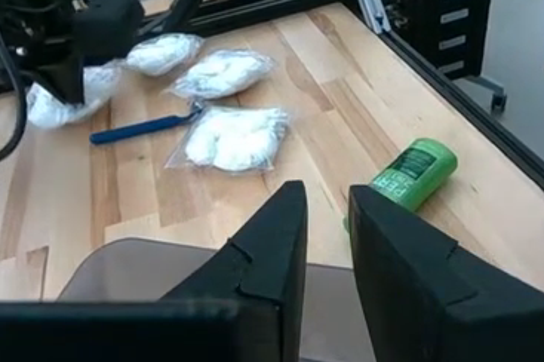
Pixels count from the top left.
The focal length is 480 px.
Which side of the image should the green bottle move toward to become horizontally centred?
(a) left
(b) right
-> (a) left
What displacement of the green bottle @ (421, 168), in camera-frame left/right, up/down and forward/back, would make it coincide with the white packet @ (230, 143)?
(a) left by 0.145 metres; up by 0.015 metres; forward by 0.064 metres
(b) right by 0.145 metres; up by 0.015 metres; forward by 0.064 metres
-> (a) left by 0.145 metres; up by 0.015 metres; forward by 0.064 metres
